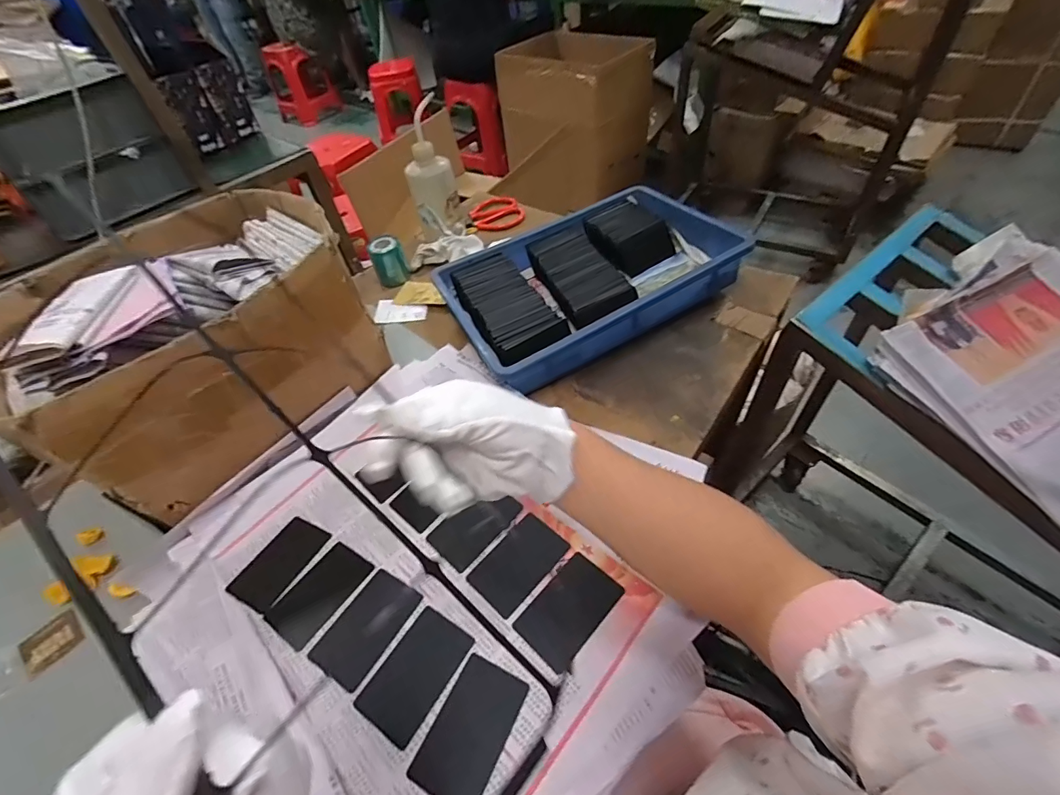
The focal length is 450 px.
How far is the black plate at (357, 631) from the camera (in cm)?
38.2
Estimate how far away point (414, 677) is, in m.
0.35
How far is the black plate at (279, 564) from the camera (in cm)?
43.3
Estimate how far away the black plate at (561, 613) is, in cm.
37.6
